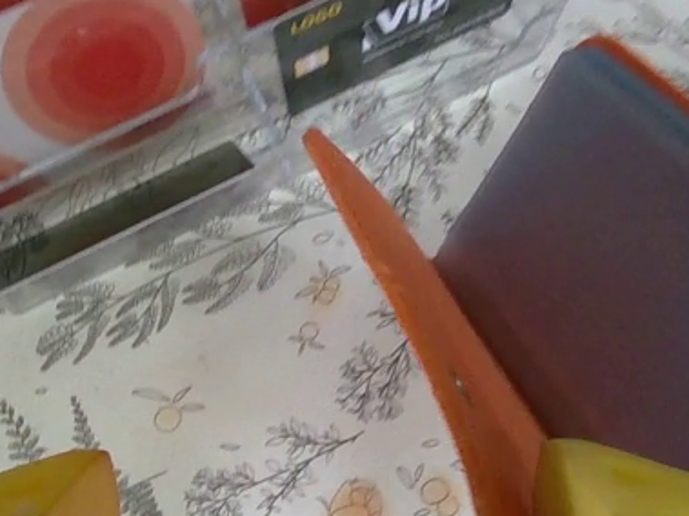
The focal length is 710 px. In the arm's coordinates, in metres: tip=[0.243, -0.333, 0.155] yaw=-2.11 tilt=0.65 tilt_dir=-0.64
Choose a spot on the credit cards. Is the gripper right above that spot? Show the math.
Credit cards: at (71, 57)
Going straight down, the gripper lands at: (291, 408)
Gap right in the image ≈ -0.059 m
Gap up in the image ≈ 0.092 m
Image right, in the arm's axes = (cos(yaw), sin(yaw)) = (cos(-2.11), sin(-2.11)) = (-0.513, -0.858)
Image up, in the arm's axes = (-sin(yaw), cos(yaw)) = (0.858, -0.513)
Move = gap right · image right + gap up · image up = -0.059 · (-0.513, -0.858) + 0.092 · (0.858, -0.513) = (0.109, 0.003) m
Target = tip + move = (0.243, -0.333) + (0.109, 0.003) = (0.352, -0.330) m
Length of the move = √(0.109² + 0.003²) = 0.109 m
Lined up (within 0.02 m)? 0.109 ≥ 0.02, so no
